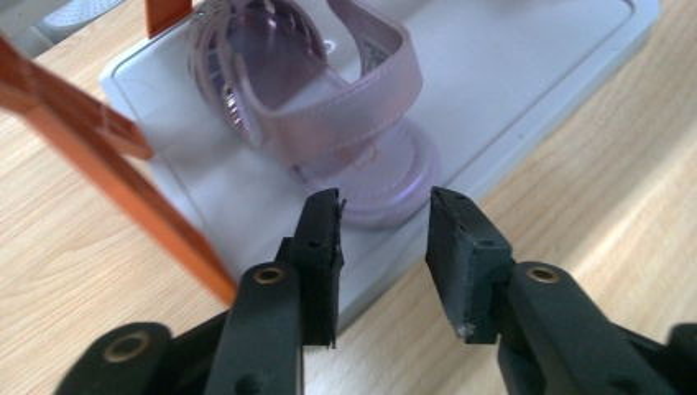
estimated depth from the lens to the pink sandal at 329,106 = 9 centimetres
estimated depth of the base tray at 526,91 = 16 centimetres
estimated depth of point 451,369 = 12 centimetres
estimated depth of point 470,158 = 15 centimetres
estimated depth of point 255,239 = 16 centimetres
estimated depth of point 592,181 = 14 centimetres
